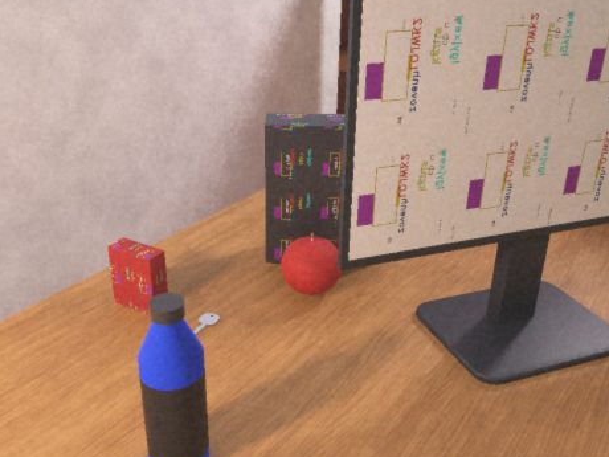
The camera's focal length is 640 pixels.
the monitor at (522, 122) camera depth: 679 millimetres
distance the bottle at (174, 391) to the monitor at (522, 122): 445 millimetres
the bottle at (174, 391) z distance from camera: 547 millimetres
